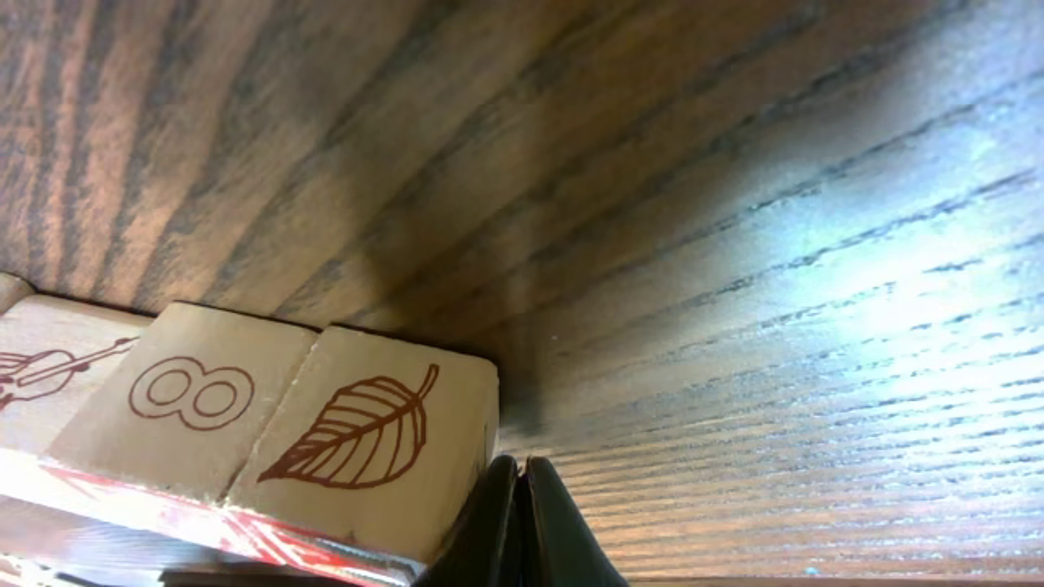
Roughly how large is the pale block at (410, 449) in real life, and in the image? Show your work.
Physical size ≈ 3.2 cm
Endpoints: (280, 409), (481, 472)
Size in pixels = sqrt((481 - 280)^2 + (472 - 409)^2) = 211 px
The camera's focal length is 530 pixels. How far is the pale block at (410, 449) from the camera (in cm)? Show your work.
Distance from the camera = focal length * physical size / size in pixels = 530 * 3.2 / 211 = 8.0 cm
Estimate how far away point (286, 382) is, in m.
0.085
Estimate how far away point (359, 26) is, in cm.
4.9
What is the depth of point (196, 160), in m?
0.067
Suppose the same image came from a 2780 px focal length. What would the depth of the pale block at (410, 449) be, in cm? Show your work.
Distance from the camera = focal length * physical size / size in pixels = 2780 * 3.2 / 211 = 42.2 cm
